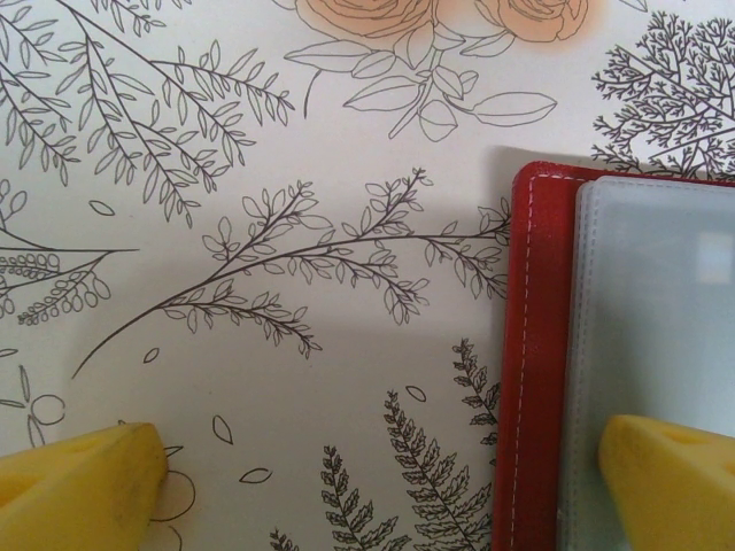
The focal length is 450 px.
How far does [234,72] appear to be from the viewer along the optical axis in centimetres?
10.1

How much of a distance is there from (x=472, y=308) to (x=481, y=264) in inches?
0.40

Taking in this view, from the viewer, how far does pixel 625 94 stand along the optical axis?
0.11m

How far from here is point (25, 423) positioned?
93mm

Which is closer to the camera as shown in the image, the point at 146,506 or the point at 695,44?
the point at 146,506

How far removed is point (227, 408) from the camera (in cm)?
9.7

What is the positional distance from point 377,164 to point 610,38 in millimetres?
67

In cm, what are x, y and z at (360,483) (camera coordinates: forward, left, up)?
(9.8, 0.3, -4.6)

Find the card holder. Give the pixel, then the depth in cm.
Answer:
(534, 344), 9.5 cm

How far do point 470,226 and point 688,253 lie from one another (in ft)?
0.15

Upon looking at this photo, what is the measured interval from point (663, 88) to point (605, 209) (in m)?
0.04

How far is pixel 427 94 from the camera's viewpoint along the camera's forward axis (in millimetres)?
104

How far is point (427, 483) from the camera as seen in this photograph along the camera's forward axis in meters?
0.10

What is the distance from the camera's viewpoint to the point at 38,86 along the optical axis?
0.319 ft

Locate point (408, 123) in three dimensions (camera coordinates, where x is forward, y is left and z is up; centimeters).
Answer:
(10.3, -0.9, 3.5)

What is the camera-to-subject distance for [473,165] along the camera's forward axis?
0.10m
